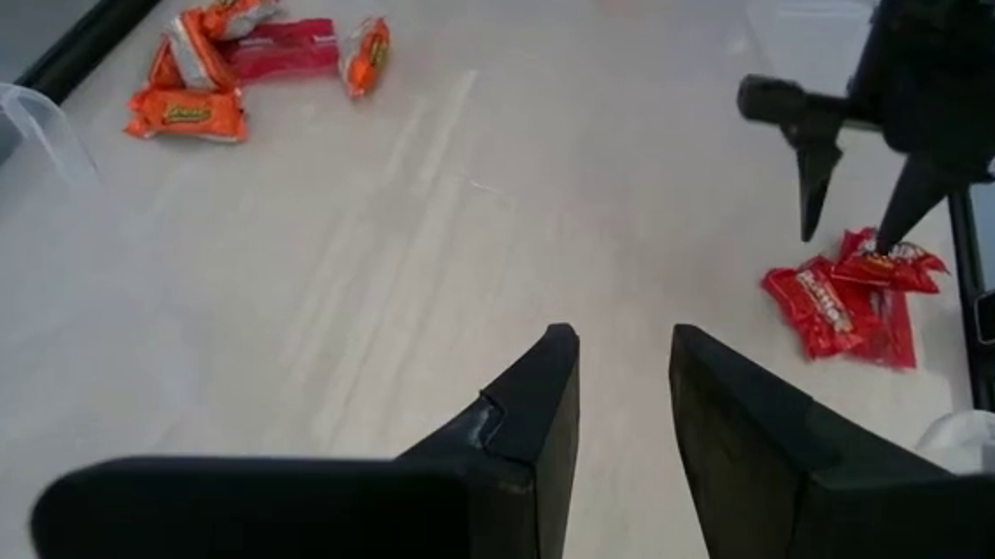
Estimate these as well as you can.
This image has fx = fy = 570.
Prompt: In this wrist photo, which way must the orange wrapper at (246,6) be shifted sideways to sit at the horizontal centre?
Response: right

Prompt: In screen terms, is the orange packet at (195,114) up or down from the orange wrapper at (246,6)?
Response: down

Prompt: Identify the direction, left or right, in which the orange packet at (195,114) must move to be horizontally centred in the picture.
Response: right

